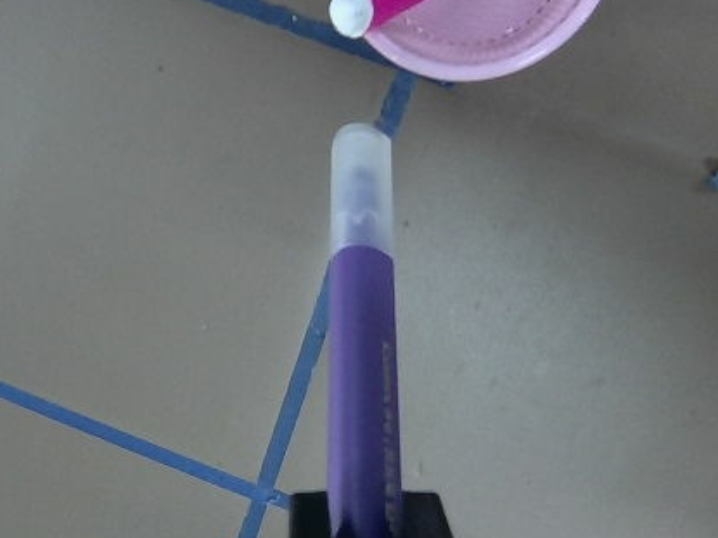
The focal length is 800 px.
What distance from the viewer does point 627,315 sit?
37.2 centimetres

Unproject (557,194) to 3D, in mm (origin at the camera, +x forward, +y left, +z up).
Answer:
(357, -87, 33)

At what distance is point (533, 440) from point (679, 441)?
0.066 metres

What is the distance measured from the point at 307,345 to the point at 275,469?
8.0cm

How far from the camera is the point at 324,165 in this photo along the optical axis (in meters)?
0.372

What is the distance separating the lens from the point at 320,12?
0.347 m

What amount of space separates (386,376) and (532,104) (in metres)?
0.212

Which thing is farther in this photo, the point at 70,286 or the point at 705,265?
the point at 70,286

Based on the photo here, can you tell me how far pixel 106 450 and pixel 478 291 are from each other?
0.236 m

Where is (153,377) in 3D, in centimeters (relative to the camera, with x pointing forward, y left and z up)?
(43.3, 11.3, -6.0)

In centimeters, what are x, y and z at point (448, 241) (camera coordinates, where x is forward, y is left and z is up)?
(37.4, -4.1, 1.3)

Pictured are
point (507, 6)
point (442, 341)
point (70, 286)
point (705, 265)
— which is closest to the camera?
point (507, 6)

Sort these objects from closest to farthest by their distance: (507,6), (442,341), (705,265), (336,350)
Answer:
(336,350) < (507,6) < (705,265) < (442,341)

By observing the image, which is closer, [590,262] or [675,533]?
[590,262]

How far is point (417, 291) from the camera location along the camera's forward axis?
38.6 cm

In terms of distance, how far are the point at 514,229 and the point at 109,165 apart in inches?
7.84

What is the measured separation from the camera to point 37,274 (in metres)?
0.423

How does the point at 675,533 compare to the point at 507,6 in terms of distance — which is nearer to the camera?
the point at 507,6

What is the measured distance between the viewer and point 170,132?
38.0 cm

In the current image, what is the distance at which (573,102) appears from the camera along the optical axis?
34.2 cm

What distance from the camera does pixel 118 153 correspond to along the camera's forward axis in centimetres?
38.9

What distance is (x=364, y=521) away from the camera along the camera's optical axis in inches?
5.80

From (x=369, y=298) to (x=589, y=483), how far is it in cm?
27.4
